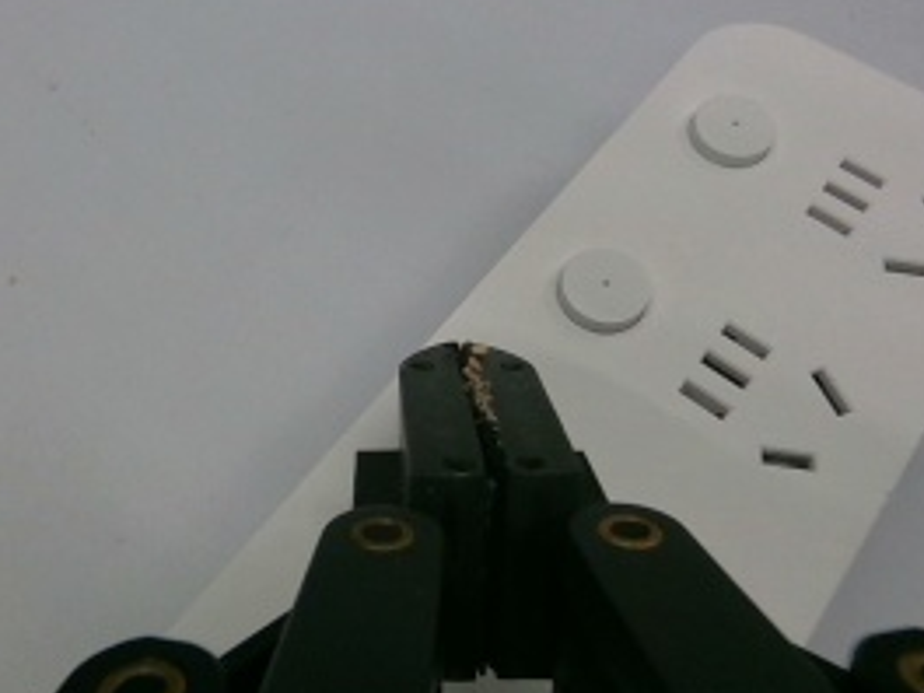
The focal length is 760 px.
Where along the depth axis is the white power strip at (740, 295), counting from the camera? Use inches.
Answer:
4.9 inches
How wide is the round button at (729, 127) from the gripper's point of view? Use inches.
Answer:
0.6 inches
